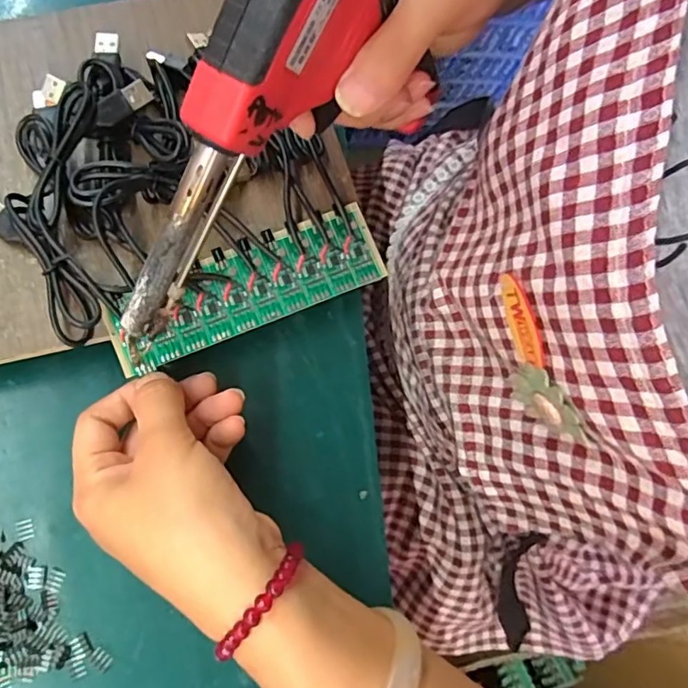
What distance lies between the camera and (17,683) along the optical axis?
0.742 ft

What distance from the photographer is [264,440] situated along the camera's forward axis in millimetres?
290

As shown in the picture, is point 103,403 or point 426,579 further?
point 426,579

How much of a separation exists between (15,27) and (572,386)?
33.6 cm

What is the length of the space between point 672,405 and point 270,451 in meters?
0.171

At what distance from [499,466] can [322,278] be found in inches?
5.08

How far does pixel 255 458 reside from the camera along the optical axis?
0.943 feet

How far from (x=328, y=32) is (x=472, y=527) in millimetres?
315

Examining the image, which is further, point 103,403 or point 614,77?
point 103,403

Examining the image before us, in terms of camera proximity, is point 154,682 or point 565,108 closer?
point 565,108

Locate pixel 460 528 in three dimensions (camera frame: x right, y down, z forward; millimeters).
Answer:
(72, 123, 391)

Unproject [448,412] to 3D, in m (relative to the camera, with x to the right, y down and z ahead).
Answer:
(0.053, 0.038, 0.321)

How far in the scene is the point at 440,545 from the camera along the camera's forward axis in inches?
15.38

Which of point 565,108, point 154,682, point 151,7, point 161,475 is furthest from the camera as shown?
point 151,7

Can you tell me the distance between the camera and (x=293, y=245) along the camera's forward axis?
28.3cm

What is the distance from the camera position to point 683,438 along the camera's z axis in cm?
19.7

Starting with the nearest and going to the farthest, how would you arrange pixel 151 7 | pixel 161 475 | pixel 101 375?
pixel 161 475
pixel 101 375
pixel 151 7

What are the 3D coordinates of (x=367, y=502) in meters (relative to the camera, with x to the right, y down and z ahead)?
(0.009, 0.081, 0.291)

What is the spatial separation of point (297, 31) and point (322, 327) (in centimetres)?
16.0

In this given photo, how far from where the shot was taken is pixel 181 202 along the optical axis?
20.6 cm

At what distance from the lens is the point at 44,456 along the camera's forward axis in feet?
0.847

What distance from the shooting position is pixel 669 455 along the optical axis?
0.205 metres
